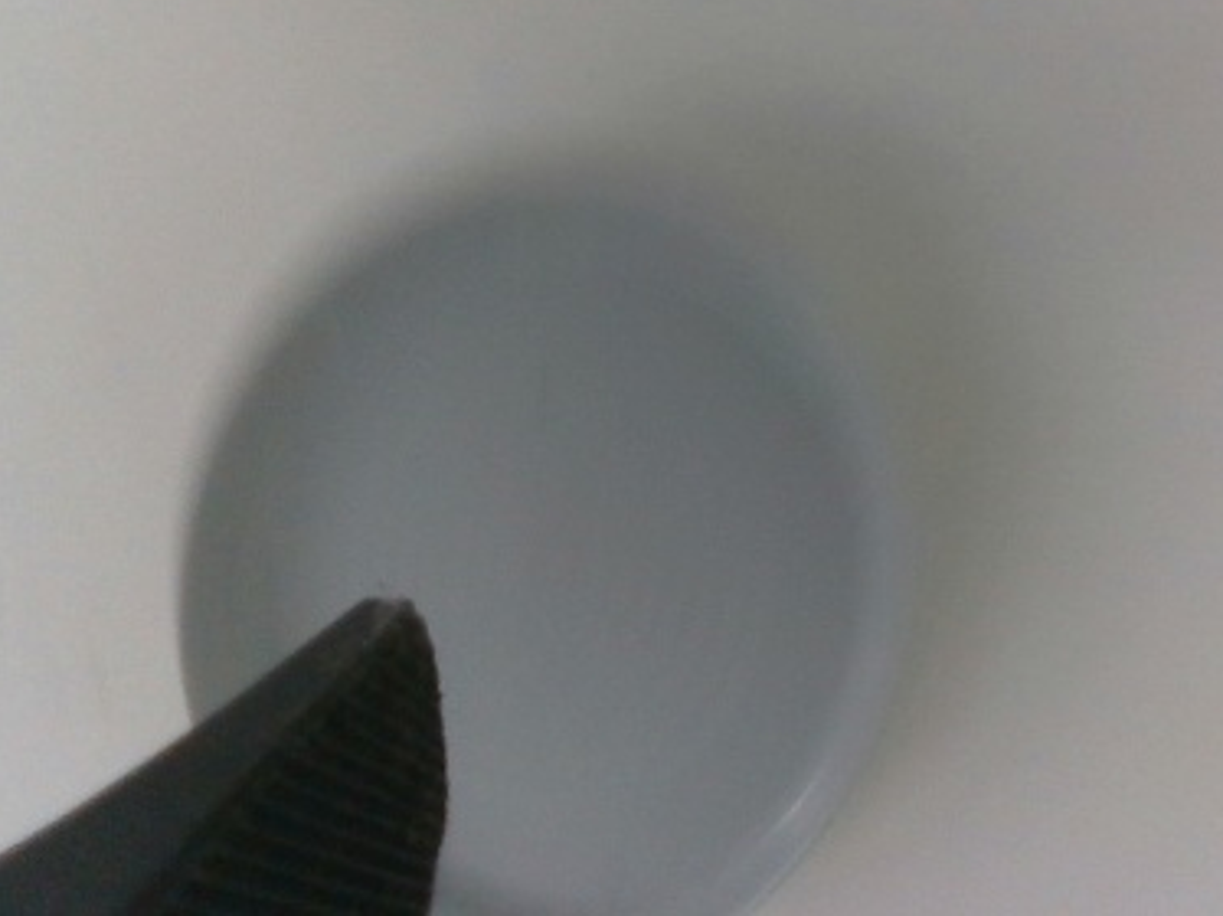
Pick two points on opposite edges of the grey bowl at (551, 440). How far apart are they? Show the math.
Physical size ≈ 20.5 cm
Opposite edges: (288, 331), (841, 787)
Apparent size = √((841 - 288)² + (787 - 331)²) = 717 px
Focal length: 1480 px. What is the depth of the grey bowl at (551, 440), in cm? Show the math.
Depth = focal length · physical size / apparent size = 1480 · 20.5 / 717 = 42.3 cm
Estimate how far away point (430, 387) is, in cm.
41.4
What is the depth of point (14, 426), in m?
0.45
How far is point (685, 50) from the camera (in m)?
0.42
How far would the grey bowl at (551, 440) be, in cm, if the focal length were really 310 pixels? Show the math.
Depth = focal length · physical size / apparent size = 310 · 20.5 / 717 = 8.9 cm
